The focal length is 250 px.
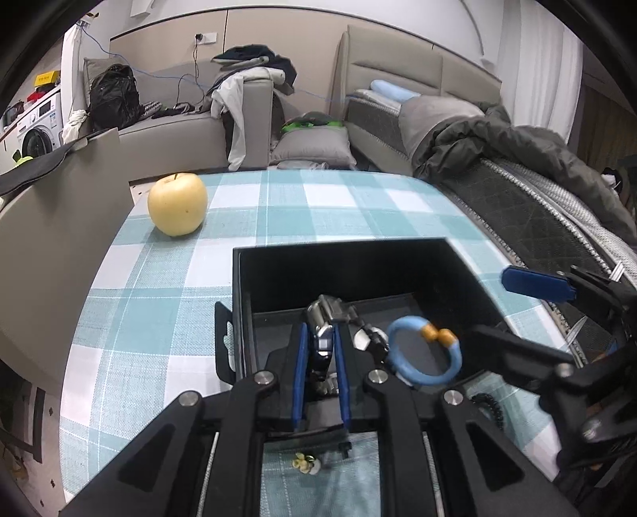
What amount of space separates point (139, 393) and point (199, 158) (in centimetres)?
124.1

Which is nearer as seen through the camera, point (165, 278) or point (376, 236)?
point (165, 278)

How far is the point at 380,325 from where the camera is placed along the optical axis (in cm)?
20.6

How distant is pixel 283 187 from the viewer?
37.5cm

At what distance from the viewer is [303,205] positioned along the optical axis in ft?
1.115

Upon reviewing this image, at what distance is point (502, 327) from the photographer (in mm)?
132

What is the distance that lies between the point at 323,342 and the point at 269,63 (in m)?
1.413

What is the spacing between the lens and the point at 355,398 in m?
0.071

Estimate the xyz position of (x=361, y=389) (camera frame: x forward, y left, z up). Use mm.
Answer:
(74, -14, -39)

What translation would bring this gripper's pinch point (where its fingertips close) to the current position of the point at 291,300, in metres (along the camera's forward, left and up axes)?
(0.068, 0.022, 0.010)

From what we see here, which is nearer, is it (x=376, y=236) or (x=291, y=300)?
(x=291, y=300)

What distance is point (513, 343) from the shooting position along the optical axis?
0.070 metres

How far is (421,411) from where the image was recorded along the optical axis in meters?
0.064

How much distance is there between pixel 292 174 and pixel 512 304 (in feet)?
1.342

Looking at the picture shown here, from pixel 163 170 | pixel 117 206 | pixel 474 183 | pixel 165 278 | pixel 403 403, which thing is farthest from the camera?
pixel 163 170

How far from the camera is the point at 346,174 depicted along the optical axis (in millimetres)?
445

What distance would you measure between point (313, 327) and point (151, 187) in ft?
4.530

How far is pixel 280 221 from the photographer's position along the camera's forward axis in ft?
0.999

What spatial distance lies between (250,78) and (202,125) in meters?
0.326

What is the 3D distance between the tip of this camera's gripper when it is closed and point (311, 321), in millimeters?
15

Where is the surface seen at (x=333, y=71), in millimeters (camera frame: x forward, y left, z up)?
(1394, -113, 1503)

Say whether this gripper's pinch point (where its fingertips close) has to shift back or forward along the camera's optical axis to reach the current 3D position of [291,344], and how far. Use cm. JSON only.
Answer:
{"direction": "back", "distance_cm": 3.2}

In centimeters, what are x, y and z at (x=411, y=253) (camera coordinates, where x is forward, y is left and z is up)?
(19.3, -7.8, 1.4)

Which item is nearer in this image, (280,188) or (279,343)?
(279,343)

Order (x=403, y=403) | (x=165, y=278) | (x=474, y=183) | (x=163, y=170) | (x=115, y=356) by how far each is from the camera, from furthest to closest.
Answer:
(x=163, y=170) > (x=474, y=183) > (x=165, y=278) > (x=115, y=356) > (x=403, y=403)

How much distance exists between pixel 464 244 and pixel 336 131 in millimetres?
1338

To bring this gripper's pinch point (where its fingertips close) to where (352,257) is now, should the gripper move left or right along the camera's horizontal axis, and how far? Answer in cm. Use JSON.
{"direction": "right", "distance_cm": 2.5}
